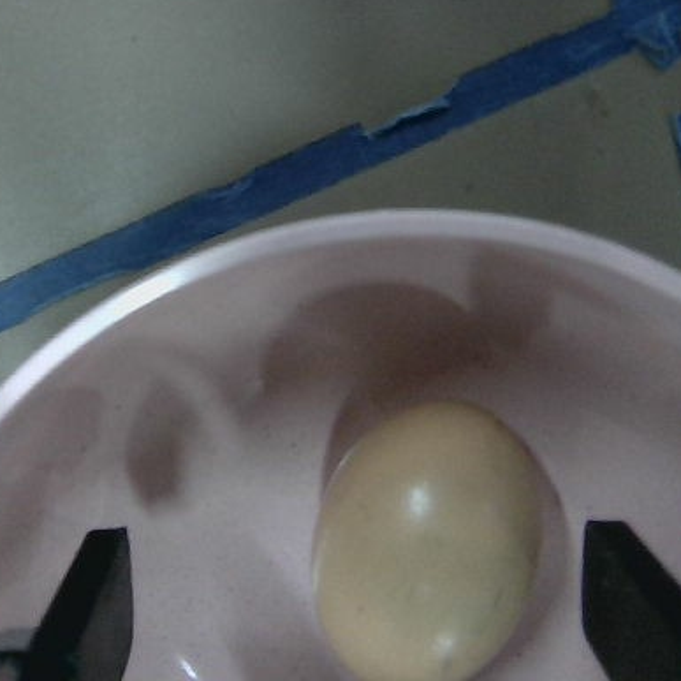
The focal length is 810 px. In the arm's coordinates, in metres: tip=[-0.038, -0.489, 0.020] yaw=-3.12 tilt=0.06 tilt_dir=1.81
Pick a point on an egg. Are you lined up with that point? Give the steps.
Egg: at (430, 539)
Spot straight below the gripper: (351, 553)
Offset right in the picture ≈ 0.013 m
Offset up in the picture ≈ 0.009 m
Picture right, in the arm's axes = (cos(yaw), sin(yaw)) = (cos(-3.12), sin(-3.12)) = (-1.000, -0.022)
Picture up, in the arm's axes = (-sin(yaw), cos(yaw)) = (0.022, -1.000)
Move = offset right × picture right + offset up × picture up = 0.013 × (-1.000, -0.022) + 0.009 × (0.022, -1.000) = (-0.013, -0.009) m
Target = tip + move = (-0.038, -0.489) + (-0.013, -0.009) = (-0.051, -0.498) m
Distance to move = √((-0.013)² + (-0.009)²) = 0.016 m
Lined up (within 0.02 m)? 0.016 < 0.02, so yes
